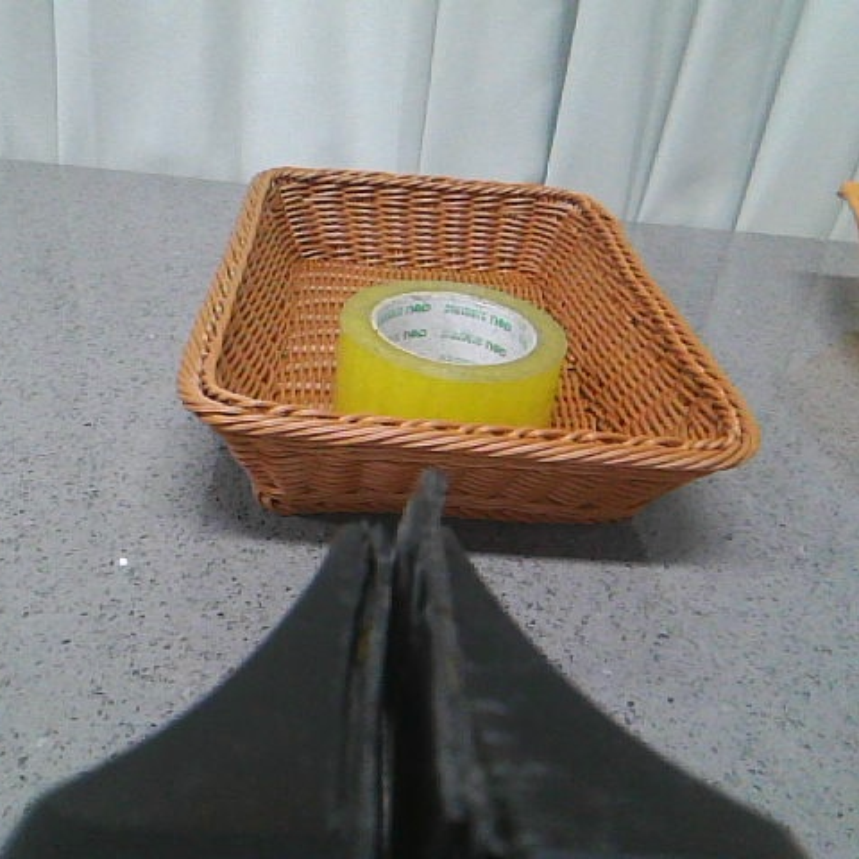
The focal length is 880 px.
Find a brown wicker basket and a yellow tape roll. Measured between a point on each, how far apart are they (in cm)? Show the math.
Brown wicker basket: at (650, 419), depth: about 42.9 cm
Yellow tape roll: at (480, 344), depth: about 46.6 cm
Gap across the image: about 8.9 cm
Depth gap = 46.6 - 42.9 = 3.7 cm
Straight-line distance = sqrt(gap across the image^2 + depth gap^2) = sqrt(8.9^2 + 3.7^2) = 9.6 cm
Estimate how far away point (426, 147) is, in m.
0.781
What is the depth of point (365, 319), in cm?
42.3
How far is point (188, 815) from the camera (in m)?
0.057
